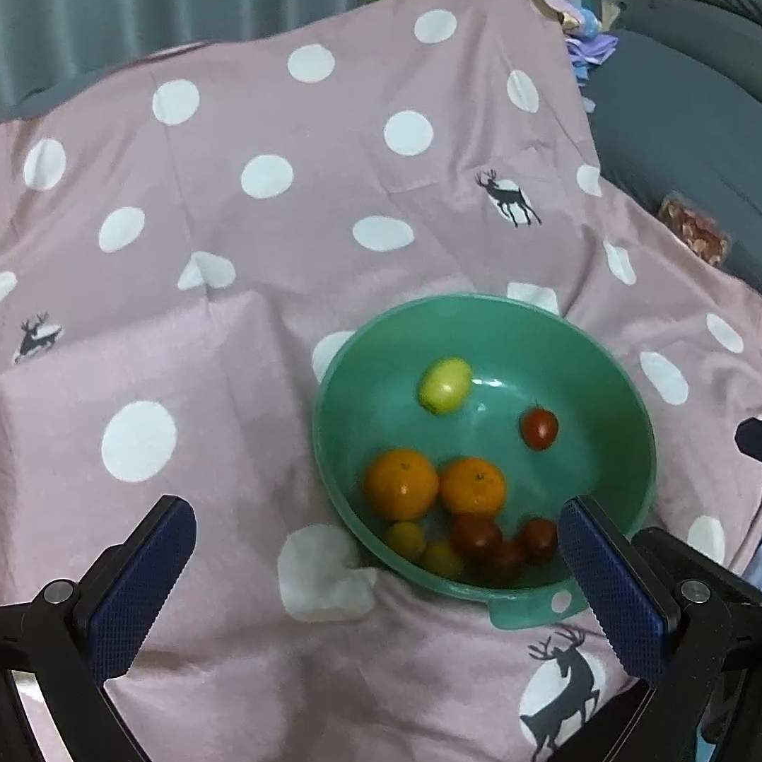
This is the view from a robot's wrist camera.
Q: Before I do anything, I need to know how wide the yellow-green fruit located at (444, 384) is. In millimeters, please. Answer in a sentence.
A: The real-world width of the yellow-green fruit located at (444, 384) is close to 35 mm.
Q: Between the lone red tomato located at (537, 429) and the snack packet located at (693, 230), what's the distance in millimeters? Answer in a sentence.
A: The lone red tomato located at (537, 429) and the snack packet located at (693, 230) are 464 mm apart.
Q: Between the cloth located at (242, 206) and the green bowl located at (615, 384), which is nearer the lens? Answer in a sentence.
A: Of the green bowl located at (615, 384) and the cloth located at (242, 206), nearest the camera position is the green bowl.
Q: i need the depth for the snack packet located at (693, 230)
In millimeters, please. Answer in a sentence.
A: Relative to the camera, the snack packet located at (693, 230) sits at a depth of 489 mm.
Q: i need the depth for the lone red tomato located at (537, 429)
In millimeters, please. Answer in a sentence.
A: From the lens, the lone red tomato located at (537, 429) is about 300 mm away.
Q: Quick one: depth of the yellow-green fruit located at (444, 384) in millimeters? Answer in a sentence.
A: The scene depth at the yellow-green fruit located at (444, 384) is 308 mm.
